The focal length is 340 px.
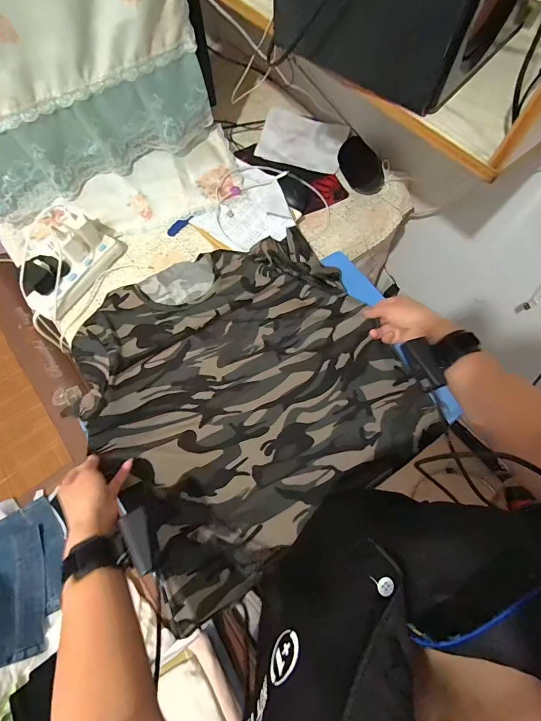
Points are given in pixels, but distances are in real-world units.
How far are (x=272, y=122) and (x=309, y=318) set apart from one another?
593 millimetres

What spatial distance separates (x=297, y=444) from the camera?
56.9 centimetres

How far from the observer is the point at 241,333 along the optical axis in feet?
2.10

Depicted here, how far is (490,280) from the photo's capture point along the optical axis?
2.675 feet

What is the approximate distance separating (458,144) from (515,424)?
1.094 feet

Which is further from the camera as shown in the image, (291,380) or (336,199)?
(336,199)

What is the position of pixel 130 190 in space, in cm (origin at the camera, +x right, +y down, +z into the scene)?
(-31.5, -38.3, 75.4)

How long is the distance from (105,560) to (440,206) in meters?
0.92

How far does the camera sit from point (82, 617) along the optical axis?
31.7cm

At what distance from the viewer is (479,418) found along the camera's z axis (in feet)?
1.32

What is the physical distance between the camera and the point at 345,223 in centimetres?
77.3

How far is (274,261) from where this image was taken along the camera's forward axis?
0.70 meters

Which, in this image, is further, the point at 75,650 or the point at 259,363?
the point at 259,363

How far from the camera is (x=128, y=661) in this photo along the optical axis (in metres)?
0.31

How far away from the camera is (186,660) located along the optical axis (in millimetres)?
675

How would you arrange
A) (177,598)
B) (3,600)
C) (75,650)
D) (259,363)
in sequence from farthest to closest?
(3,600) > (259,363) > (177,598) > (75,650)

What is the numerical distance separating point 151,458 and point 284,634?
350mm

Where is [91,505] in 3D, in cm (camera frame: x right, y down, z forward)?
(-21.2, 17.2, 39.8)

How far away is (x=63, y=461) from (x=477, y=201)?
1170 millimetres

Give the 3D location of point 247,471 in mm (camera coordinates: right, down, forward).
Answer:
(-38, 181, 547)

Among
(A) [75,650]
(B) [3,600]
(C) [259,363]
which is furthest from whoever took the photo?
(B) [3,600]

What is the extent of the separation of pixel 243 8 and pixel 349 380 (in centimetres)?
65.5

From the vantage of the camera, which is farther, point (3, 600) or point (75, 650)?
point (3, 600)
